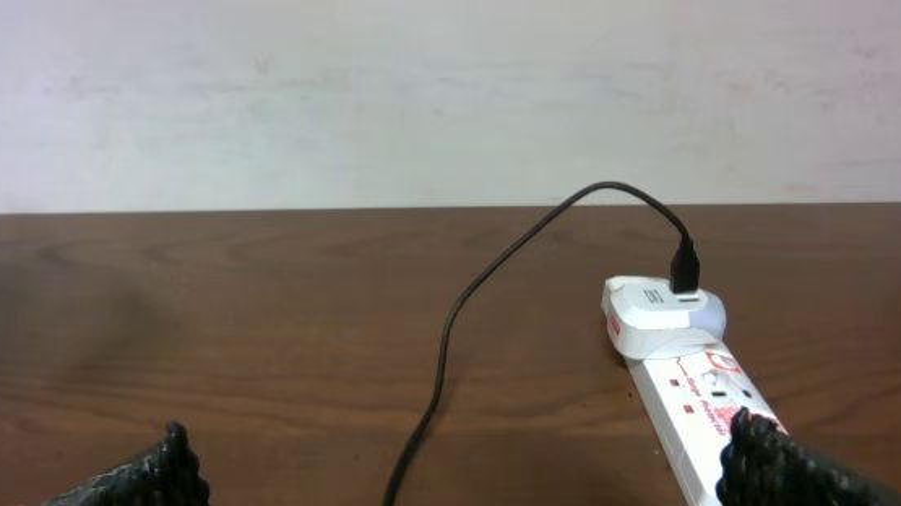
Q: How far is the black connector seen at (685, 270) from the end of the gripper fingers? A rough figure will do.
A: About 29 cm
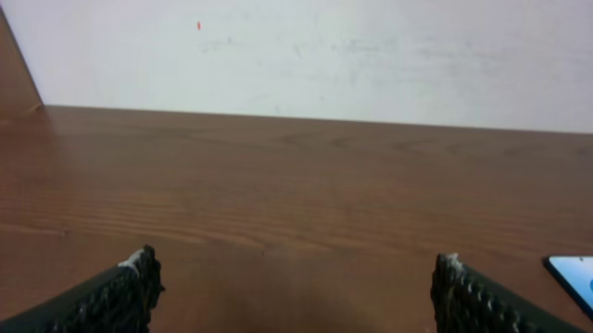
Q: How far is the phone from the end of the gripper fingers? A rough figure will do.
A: About 34 cm
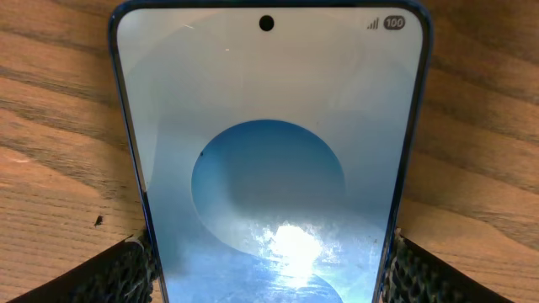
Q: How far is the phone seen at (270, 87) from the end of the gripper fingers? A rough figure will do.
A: About 6 cm
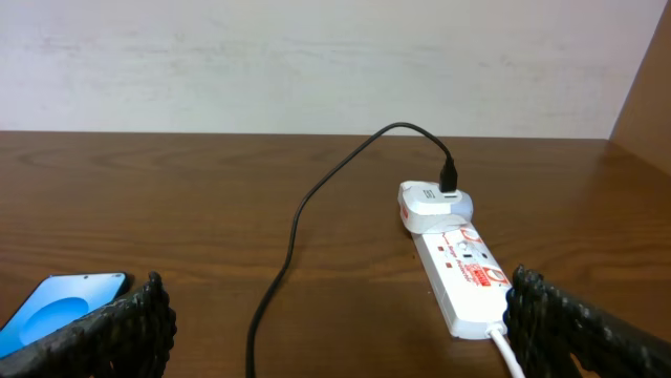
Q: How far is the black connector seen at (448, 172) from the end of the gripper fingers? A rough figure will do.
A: About 28 cm
